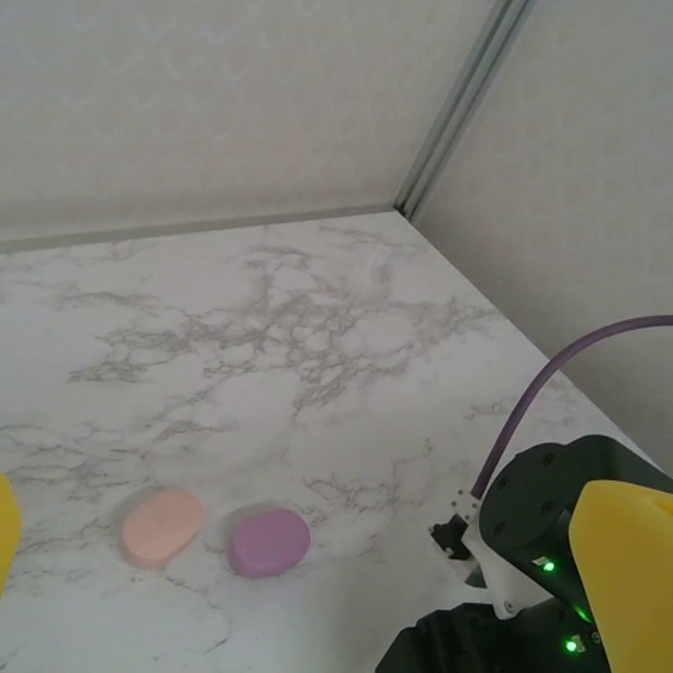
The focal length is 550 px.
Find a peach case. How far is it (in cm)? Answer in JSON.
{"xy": [163, 526], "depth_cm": 37.4}
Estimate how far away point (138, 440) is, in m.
0.442
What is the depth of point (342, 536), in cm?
44.1
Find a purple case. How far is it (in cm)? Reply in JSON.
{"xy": [269, 541], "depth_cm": 39.0}
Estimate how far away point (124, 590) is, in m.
0.361
